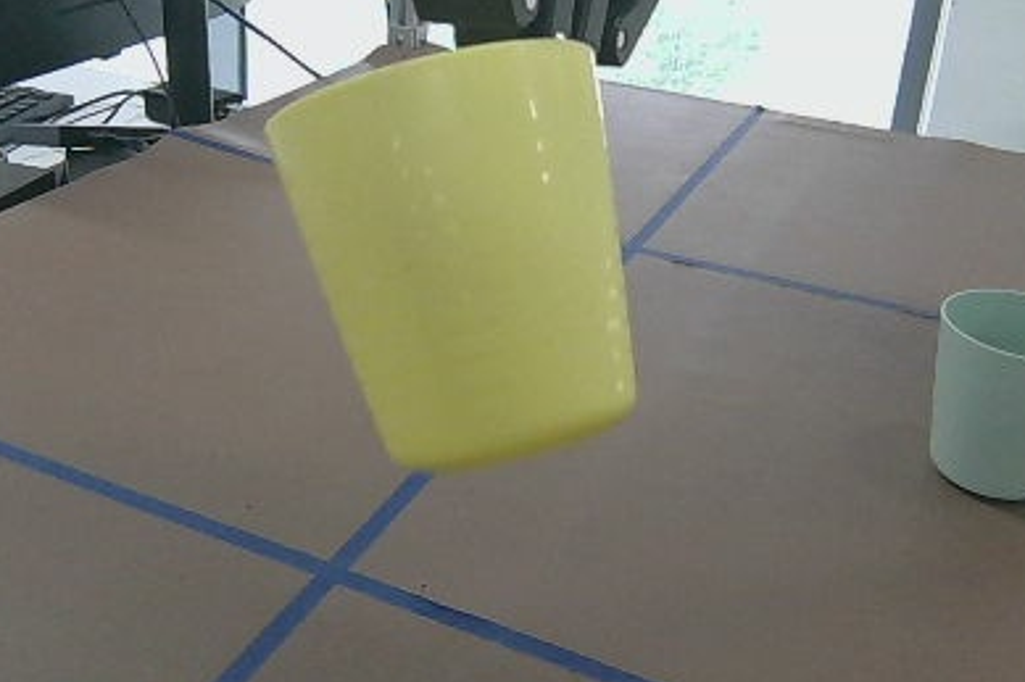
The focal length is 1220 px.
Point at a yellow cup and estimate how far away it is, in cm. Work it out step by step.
Location: (449, 175)
Endpoints: (419, 58), (519, 453)
Size in pixels = sqrt((519 - 419)^2 + (453 - 58)^2) = 407 px
Real size: about 8.7 cm
Distance from the camera = focal length * real size / size in pixels = 1220 * 8.7 / 407 = 26.1 cm
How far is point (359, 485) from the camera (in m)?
0.577
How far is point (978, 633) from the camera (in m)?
0.506
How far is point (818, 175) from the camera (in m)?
1.010
